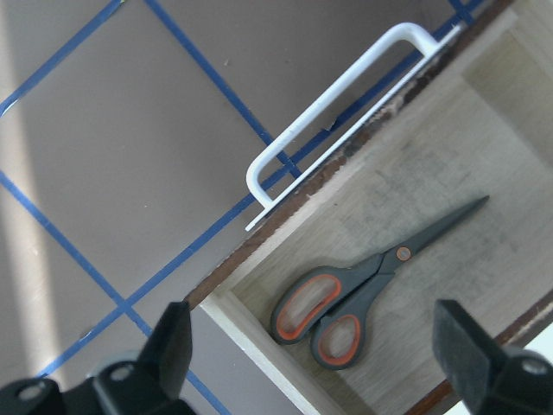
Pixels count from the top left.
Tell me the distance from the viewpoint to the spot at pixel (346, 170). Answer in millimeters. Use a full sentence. Looking through the camera, the spot at pixel (346, 170) is about 300 millimeters away.
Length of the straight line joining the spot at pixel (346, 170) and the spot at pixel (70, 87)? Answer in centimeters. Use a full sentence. As the crow flies, the spot at pixel (346, 170) to the spot at pixel (70, 87) is 27.6 centimeters.
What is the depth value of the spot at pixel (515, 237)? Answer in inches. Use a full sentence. The distance between the lens and the spot at pixel (515, 237) is 12.5 inches.
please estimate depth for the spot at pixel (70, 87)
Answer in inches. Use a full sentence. The z-distance from the camera to the spot at pixel (70, 87) is 15.1 inches.
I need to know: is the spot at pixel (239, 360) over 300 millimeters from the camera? Yes.
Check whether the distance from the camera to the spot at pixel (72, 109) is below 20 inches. Yes.
